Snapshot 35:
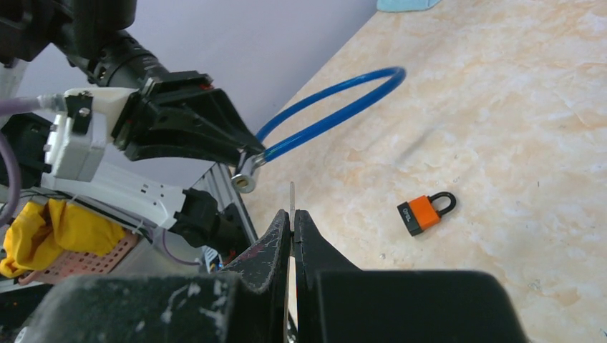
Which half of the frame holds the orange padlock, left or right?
Right.
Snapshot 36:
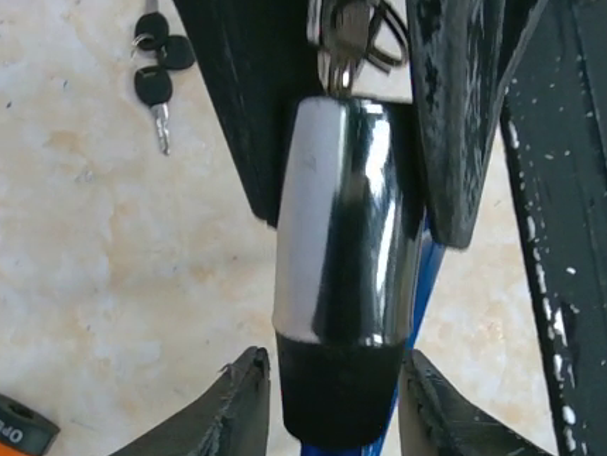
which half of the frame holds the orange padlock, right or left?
Left.
